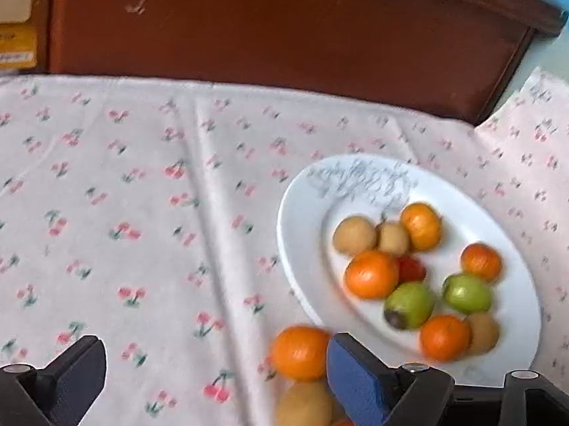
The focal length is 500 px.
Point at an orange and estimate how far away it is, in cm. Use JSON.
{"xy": [372, 276], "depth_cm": 27.1}
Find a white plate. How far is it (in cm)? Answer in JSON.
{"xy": [335, 188], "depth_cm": 34.3}
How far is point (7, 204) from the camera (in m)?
0.284
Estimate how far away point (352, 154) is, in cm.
36.7
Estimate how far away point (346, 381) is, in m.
0.124
